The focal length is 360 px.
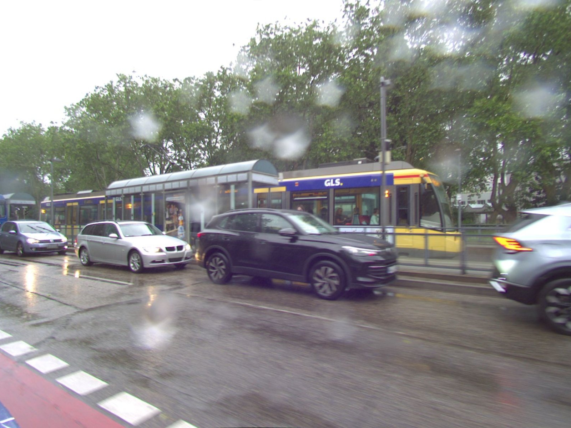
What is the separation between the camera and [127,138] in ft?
128

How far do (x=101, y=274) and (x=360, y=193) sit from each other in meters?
9.81

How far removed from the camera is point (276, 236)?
6.88 m

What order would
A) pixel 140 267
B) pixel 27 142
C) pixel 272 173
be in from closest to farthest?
pixel 140 267 → pixel 272 173 → pixel 27 142

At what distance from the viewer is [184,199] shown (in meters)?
12.5

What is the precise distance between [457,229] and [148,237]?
7.99 m

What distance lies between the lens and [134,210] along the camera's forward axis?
46.9 feet

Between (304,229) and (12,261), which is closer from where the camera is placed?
(304,229)

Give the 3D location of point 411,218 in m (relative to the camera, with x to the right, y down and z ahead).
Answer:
(3.86, 0.13, 11.26)

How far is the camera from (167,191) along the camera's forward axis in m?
13.3

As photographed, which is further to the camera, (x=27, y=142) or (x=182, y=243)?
(x=27, y=142)

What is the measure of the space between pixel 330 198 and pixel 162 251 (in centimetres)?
601

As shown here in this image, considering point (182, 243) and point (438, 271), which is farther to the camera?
point (182, 243)

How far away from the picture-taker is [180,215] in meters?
12.7

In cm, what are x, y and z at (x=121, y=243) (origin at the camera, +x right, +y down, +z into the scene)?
(-459, 79, 968)

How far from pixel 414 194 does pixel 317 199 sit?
3222 millimetres

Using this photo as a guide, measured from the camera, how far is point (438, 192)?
12.6 metres

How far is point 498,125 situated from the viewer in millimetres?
24109

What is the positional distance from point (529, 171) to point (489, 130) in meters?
3.66

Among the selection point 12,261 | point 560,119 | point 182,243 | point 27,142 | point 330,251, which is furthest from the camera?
point 27,142

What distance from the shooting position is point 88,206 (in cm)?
2187

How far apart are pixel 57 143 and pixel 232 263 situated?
5838cm

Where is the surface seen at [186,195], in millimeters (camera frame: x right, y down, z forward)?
(-3521, -649, 12437)
